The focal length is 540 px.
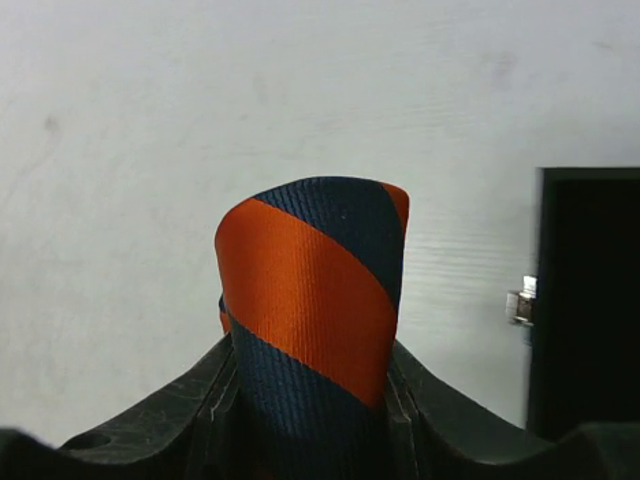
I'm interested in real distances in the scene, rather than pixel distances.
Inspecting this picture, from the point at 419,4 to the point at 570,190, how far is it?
184mm

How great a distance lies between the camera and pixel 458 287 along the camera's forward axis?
12.72 inches

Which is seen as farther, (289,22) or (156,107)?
(156,107)

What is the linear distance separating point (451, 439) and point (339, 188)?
0.056 meters

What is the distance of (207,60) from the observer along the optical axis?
1.380ft

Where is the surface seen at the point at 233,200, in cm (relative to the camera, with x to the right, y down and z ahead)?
(-6.3, -2.9, 39.4)

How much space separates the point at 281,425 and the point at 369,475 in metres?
0.020

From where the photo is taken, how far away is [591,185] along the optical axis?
23.4 cm

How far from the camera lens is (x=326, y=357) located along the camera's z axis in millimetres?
100

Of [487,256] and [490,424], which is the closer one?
[490,424]

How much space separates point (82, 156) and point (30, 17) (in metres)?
0.164

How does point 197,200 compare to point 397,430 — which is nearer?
point 397,430

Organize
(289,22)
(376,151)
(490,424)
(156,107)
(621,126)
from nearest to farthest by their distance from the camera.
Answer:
(490,424) < (621,126) < (376,151) < (289,22) < (156,107)

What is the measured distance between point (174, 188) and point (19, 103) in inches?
8.17

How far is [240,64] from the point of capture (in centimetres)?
40.8

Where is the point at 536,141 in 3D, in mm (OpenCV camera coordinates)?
(126, -57, 317)

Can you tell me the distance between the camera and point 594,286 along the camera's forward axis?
238mm

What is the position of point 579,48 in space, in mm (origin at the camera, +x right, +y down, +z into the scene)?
(149, -110, 315)

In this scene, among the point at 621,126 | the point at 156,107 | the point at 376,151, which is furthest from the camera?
the point at 156,107

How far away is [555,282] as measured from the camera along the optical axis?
0.784ft

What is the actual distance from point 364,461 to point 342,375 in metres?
0.017

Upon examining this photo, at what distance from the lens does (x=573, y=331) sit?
23.9cm

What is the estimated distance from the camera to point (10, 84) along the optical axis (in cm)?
51.1
